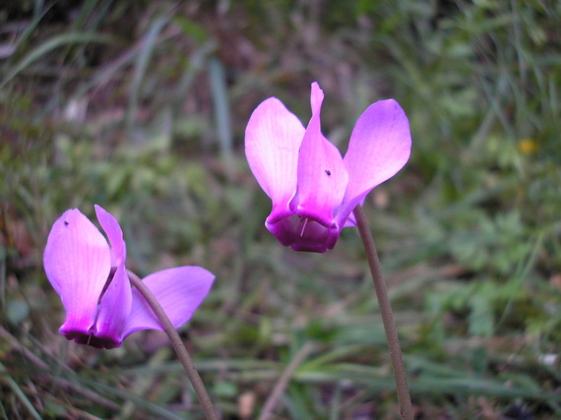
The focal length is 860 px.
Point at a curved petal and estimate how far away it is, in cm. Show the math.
Location: (319, 170)
Endpoints: (315, 83), (324, 225)
Size in the image = √((324 − 315)² + (225 − 83)²) = 142 px
Real size ≈ 2.0 cm
Distance from the camera = focal length × real size / size in the image = 860 × 2.0 / 142 = 12.1 cm
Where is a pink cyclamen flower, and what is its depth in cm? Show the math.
Location: (322, 167)
Endpoints: (269, 195), (408, 124)
Size in the image = √((408 − 269)² + (195 − 124)²) = 156 px
Real size ≈ 2.2 cm
Distance from the camera = focal length × real size / size in the image = 860 × 2.2 / 156 = 12.1 cm
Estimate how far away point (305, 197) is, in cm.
12.1
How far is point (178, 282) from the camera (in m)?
0.129
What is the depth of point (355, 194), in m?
0.120
